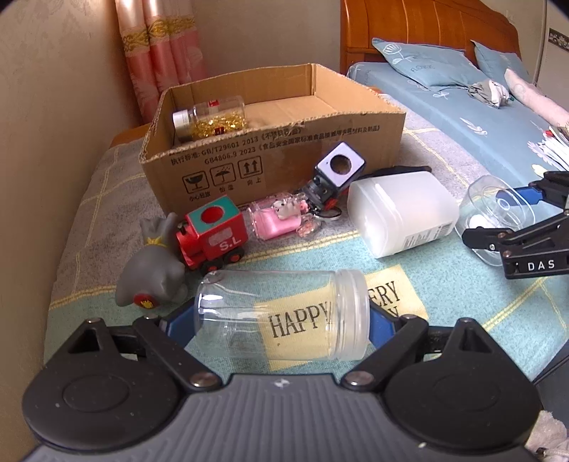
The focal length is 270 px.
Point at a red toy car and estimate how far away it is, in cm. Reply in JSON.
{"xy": [212, 235], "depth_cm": 17.7}
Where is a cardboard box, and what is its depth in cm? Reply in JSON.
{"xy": [303, 109], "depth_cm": 36.6}
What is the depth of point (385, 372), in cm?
6.1
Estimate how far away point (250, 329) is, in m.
0.119
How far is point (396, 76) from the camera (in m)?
0.900
